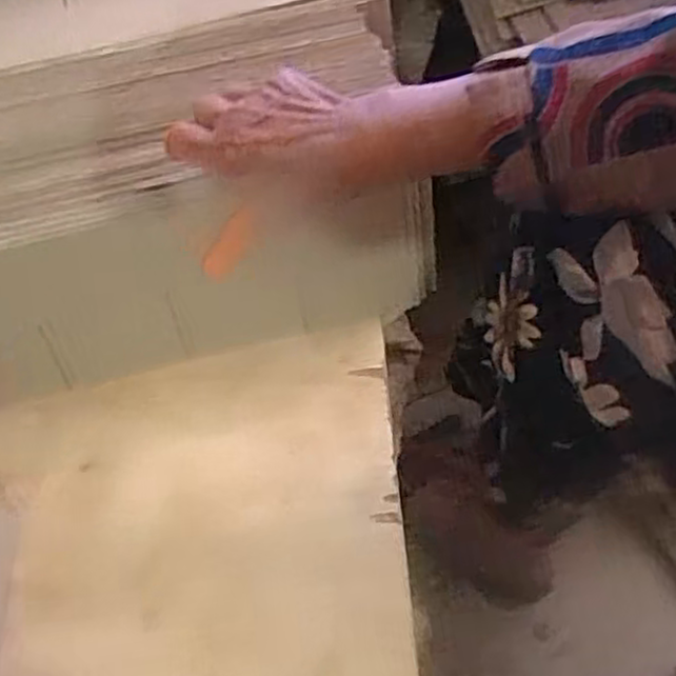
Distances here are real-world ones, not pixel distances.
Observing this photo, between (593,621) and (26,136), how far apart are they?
0.685 meters

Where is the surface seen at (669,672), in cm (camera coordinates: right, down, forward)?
(31.0, 31.3, 75.1)

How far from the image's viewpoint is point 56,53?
2.050ft

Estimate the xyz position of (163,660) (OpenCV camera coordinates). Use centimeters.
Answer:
(-10.4, 19.1, 46.2)

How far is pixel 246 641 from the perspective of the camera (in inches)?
18.31

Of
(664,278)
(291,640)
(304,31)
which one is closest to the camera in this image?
(664,278)

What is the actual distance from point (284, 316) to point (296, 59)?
198mm

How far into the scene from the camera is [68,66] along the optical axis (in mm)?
590

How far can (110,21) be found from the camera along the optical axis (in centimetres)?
63.4

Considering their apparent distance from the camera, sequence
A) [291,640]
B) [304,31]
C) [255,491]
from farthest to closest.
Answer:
[304,31]
[255,491]
[291,640]

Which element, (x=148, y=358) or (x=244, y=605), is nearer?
(x=244, y=605)

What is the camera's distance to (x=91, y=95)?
1.871 feet

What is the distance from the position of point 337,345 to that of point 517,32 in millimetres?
315

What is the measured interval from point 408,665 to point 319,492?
0.400 feet

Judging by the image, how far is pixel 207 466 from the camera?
0.536 metres

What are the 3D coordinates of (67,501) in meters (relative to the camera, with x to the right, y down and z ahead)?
(-0.184, 0.111, 0.521)

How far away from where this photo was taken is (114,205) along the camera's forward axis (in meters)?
0.500

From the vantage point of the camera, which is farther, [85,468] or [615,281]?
[85,468]

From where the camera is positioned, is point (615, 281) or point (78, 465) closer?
point (615, 281)

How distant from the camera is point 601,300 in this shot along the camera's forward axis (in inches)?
17.32

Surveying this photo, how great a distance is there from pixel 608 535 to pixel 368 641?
0.445 metres

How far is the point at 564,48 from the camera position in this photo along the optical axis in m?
0.386

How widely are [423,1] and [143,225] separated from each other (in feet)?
1.361
